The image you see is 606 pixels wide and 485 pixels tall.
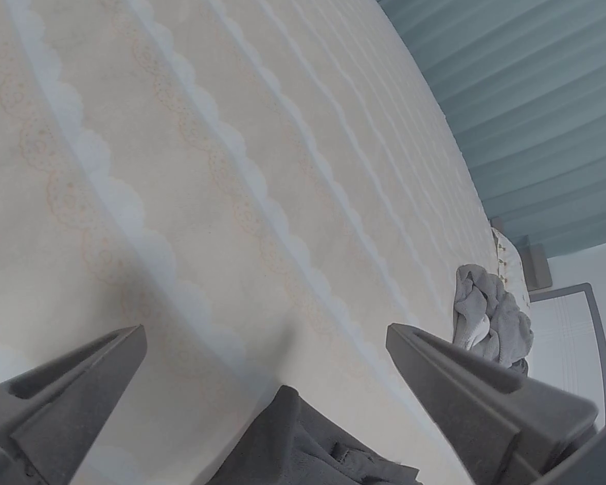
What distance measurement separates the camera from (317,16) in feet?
0.976

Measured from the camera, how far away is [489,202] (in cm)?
140.0

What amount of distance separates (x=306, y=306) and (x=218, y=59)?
0.182 m

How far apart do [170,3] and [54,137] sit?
138 mm

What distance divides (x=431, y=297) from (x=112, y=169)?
37.2 centimetres

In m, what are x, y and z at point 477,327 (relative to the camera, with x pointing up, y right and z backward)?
(-0.141, 0.280, -0.393)

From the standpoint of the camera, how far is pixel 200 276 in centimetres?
12.6

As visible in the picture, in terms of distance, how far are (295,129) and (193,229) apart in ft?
0.401

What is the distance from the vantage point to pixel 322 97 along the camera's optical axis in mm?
244

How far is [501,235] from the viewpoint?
44.73 inches

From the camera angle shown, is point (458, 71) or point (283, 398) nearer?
point (283, 398)

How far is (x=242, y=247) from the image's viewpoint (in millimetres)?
147

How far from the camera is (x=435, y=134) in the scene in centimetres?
65.0

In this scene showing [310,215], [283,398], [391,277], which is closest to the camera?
[283,398]

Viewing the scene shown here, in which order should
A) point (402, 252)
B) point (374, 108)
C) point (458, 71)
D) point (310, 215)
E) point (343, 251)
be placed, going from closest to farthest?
point (310, 215)
point (343, 251)
point (402, 252)
point (374, 108)
point (458, 71)

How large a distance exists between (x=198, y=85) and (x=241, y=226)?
0.094m

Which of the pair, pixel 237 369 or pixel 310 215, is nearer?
pixel 237 369

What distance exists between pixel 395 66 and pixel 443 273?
486 millimetres

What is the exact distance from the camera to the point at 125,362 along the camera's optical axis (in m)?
0.076

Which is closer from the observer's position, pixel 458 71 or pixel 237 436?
pixel 237 436

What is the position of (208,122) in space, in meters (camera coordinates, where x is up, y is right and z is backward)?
(0.071, -0.055, -0.142)

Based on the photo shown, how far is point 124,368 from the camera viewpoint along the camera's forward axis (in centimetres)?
7.5

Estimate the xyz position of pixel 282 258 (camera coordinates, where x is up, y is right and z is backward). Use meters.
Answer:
(-0.010, -0.013, -0.167)
